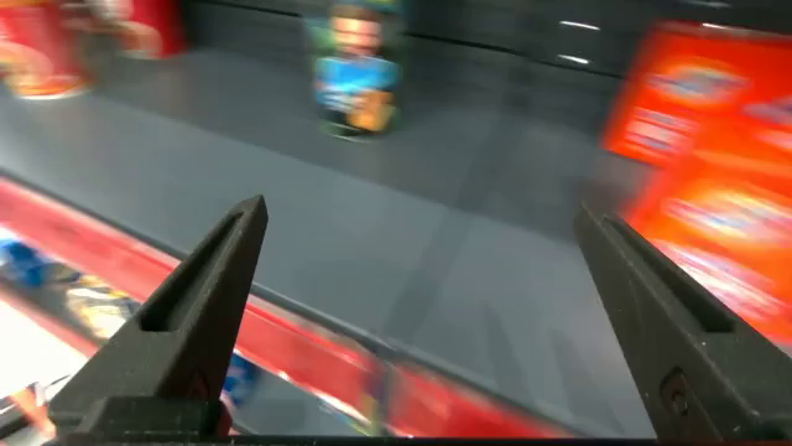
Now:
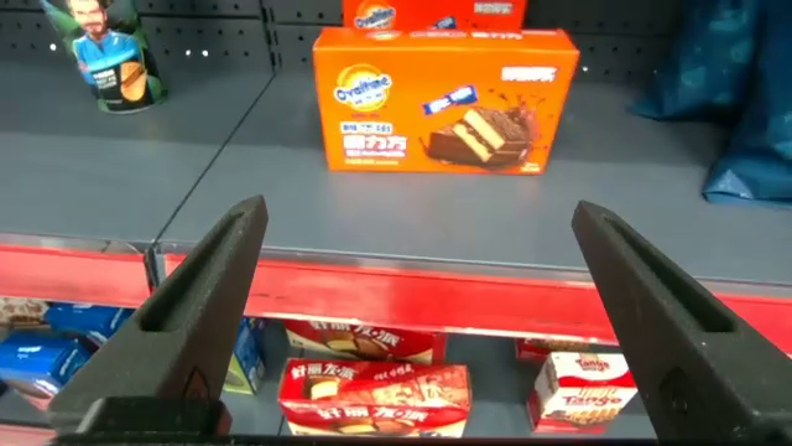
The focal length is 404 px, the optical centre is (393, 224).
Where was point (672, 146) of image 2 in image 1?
out of view
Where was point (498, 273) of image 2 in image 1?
out of view
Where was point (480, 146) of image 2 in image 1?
out of view
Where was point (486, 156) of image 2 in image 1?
out of view
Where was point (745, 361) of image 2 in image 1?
on the gripper
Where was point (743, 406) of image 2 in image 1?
on the gripper
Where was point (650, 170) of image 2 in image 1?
out of view
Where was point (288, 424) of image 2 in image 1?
out of view
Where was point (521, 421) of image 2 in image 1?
out of view
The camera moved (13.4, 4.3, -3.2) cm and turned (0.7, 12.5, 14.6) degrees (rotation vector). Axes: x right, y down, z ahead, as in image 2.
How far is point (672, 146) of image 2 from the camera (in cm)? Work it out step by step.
Match in image 1: out of view, so can't triangulate
Estimated depth ≈ 37.2 cm
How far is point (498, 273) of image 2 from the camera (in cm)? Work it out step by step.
Match in image 1: out of view, so can't triangulate
Estimated depth ≈ 26.1 cm
